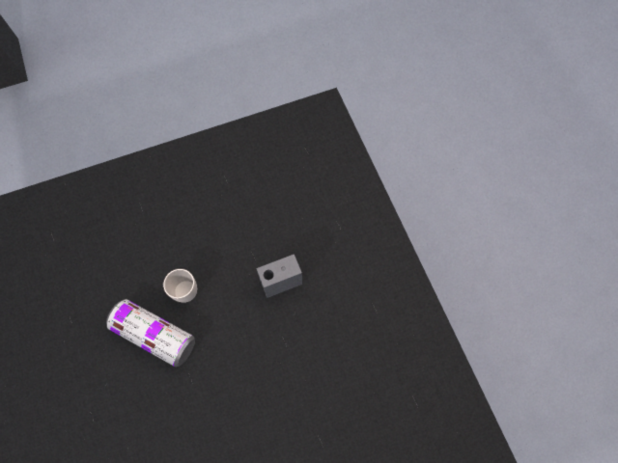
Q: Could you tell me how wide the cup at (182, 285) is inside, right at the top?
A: 4.5 cm.
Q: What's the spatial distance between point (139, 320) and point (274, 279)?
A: 21.8 cm.
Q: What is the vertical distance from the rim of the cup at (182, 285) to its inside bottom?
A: 4.8 cm.
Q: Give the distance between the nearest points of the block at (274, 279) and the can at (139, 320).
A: 13.1 cm.
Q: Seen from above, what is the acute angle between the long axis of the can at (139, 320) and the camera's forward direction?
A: 62°.
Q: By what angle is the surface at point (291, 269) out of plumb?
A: 90°.
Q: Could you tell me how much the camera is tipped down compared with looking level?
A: 69°.
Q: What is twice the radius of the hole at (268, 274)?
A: 1.7 cm.
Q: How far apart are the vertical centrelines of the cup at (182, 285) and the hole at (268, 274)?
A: 14.3 cm.
